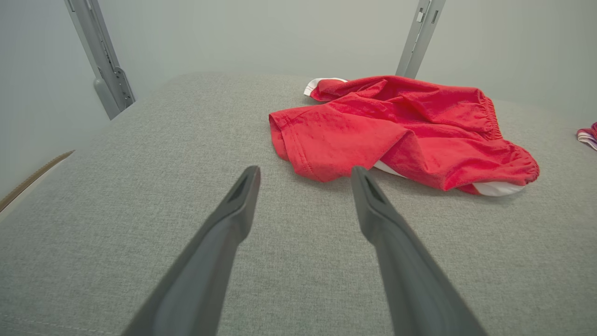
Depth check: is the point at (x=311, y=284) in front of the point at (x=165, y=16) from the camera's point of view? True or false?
True

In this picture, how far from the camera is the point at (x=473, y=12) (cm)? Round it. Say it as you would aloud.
Sixty-four centimetres

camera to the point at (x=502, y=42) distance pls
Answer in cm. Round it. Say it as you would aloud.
Sixty-eight centimetres

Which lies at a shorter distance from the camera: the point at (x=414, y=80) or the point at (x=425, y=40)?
The point at (x=414, y=80)

